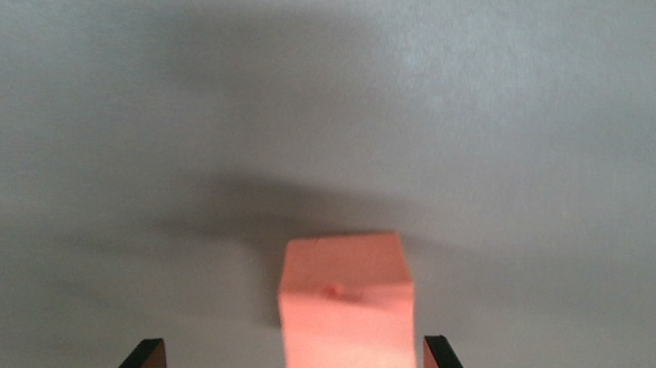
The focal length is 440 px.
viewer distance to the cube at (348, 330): 20.0 cm.
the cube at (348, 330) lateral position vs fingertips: Right by 2.2 cm.
